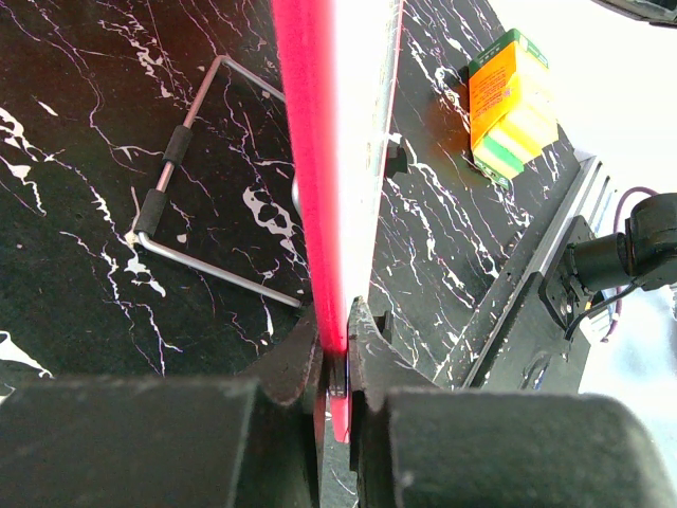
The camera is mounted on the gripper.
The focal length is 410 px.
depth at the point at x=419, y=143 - 40.9 cm
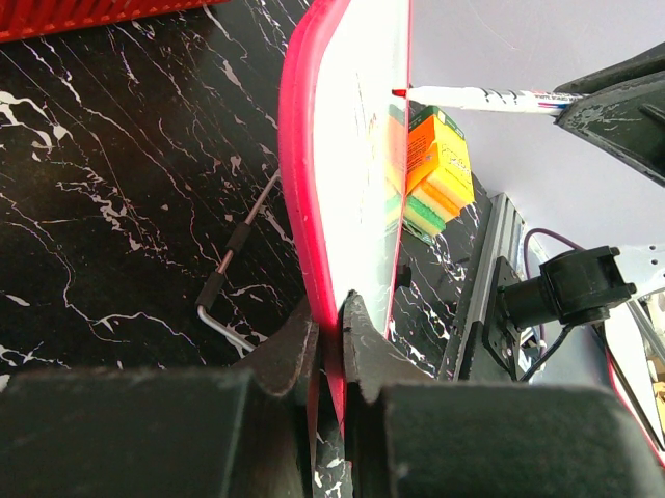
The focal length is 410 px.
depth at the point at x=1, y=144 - 22.0 cm
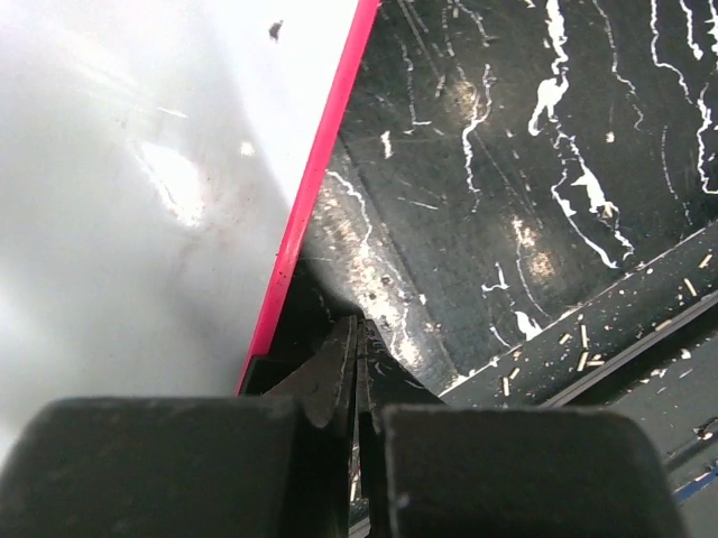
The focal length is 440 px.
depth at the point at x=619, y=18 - 15.6 cm
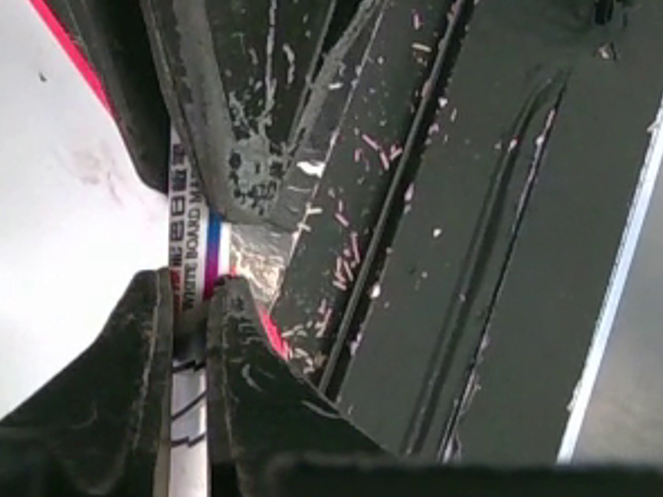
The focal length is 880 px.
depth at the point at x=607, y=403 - 47.0 cm
